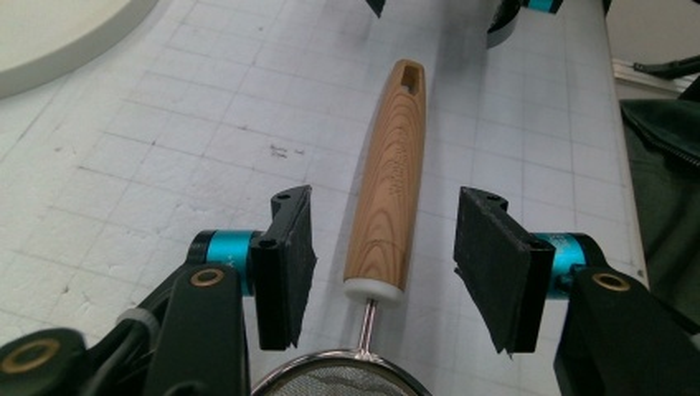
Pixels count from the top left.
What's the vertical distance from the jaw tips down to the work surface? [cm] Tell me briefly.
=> The tips are 3.4 cm up.
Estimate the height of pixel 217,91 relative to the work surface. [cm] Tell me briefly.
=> Its height is 0.0 cm.
